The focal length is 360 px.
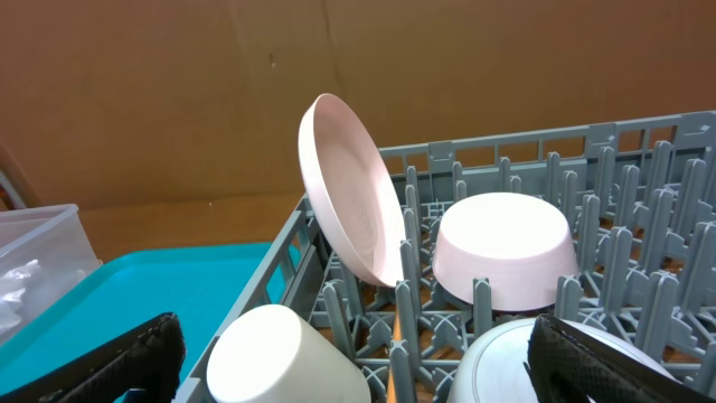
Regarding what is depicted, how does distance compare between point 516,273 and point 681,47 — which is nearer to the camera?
point 516,273

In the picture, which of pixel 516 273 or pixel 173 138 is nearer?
pixel 516 273

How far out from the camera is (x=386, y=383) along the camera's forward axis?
25.5 centimetres

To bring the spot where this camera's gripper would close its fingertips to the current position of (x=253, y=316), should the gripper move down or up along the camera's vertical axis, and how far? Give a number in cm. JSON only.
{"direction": "down", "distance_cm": 3.1}

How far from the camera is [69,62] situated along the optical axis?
0.650m

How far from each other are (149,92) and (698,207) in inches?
31.00

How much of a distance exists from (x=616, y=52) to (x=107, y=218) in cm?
91.6

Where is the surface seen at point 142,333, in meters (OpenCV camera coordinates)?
(-0.047, 0.029, 0.079)

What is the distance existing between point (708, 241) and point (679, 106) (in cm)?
38.3

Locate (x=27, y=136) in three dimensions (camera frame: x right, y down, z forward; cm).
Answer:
(-68.7, -13.4, 75.5)

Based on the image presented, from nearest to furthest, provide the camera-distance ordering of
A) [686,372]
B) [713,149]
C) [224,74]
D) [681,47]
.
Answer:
[686,372], [713,149], [681,47], [224,74]

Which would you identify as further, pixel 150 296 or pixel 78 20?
pixel 78 20

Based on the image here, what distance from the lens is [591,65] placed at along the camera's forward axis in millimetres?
502

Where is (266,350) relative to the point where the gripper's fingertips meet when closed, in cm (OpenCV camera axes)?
(-4.4, 4.2, 8.9)

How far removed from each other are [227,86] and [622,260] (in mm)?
586

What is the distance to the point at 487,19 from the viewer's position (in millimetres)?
497

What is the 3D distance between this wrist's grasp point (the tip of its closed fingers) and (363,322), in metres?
0.239

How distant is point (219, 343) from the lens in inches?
7.84

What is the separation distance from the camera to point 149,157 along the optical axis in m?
0.712

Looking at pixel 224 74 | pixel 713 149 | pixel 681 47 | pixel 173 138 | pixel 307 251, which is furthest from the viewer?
pixel 173 138

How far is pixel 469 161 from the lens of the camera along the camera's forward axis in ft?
1.669

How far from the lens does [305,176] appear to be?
25.3cm

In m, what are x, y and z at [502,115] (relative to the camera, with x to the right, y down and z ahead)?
(0.228, -0.129, 0.557)

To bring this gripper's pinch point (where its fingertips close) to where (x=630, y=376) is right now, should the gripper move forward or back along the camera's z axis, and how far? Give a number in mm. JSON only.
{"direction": "back", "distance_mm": 32}

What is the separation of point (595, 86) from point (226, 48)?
1.841 feet

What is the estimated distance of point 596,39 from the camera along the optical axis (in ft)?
1.596

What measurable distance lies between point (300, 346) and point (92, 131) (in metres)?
0.754
